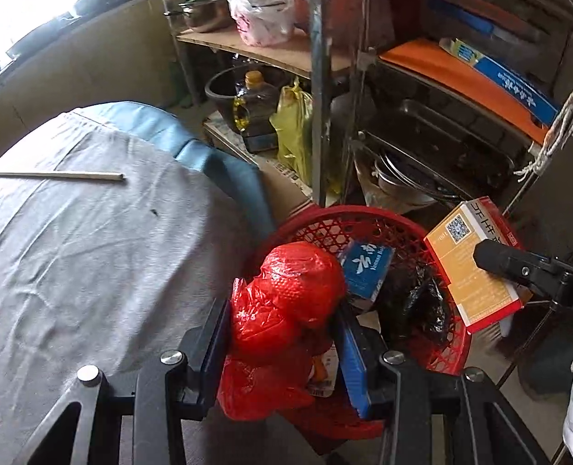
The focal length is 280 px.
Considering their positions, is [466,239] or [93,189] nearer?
[466,239]

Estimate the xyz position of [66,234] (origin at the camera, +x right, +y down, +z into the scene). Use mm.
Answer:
(-256, 2, 255)

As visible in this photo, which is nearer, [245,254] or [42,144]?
[245,254]

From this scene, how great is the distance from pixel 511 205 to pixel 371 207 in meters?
0.248

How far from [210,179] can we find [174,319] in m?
0.145

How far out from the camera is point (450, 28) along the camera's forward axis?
0.377 m

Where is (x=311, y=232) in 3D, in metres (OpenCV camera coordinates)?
(0.028, 0.000, 0.319)

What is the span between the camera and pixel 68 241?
0.249 m

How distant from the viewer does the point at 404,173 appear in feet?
1.521

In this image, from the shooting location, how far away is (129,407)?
2.42 inches

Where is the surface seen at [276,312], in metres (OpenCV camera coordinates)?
(-0.004, 0.029, 0.101)

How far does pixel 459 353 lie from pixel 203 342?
0.246 metres

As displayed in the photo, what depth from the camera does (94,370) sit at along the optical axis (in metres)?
0.062

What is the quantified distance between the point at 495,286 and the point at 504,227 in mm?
49

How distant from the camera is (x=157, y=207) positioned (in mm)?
256

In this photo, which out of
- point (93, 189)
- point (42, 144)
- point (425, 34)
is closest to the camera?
point (93, 189)

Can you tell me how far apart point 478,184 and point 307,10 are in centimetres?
46.7

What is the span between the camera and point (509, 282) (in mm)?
132

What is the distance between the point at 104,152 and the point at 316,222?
0.305 metres

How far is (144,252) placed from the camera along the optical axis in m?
0.233

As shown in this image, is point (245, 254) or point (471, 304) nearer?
point (471, 304)

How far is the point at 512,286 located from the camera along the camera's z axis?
0.427 feet

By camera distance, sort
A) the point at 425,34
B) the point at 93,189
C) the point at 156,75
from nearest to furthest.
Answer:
1. the point at 93,189
2. the point at 425,34
3. the point at 156,75
